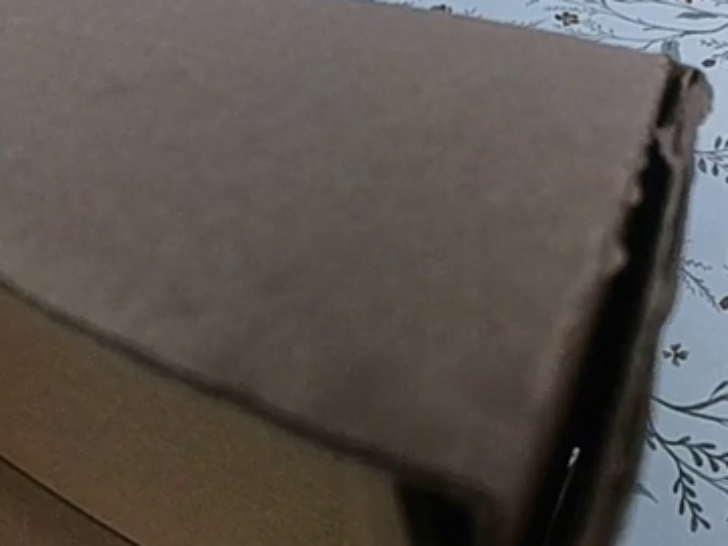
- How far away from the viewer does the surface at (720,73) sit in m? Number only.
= 0.355
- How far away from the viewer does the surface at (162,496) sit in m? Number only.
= 0.189
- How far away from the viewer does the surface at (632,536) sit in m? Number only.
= 0.239
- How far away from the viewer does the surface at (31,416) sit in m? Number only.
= 0.205
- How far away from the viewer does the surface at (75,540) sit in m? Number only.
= 0.215
